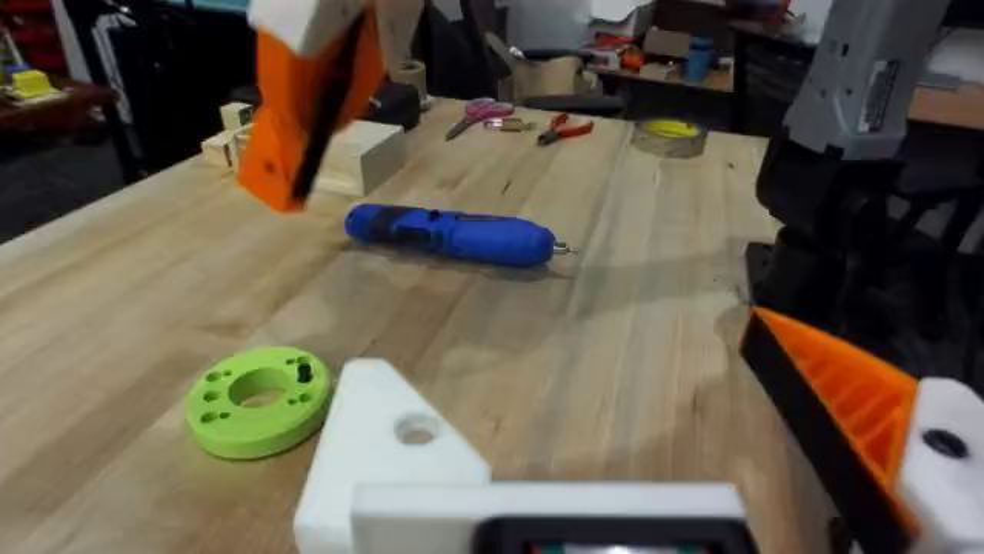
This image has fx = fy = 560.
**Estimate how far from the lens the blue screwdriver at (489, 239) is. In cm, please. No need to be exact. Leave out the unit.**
51

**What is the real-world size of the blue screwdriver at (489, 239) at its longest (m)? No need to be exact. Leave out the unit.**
0.23

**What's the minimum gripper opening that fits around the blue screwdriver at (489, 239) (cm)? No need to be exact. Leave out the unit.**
4

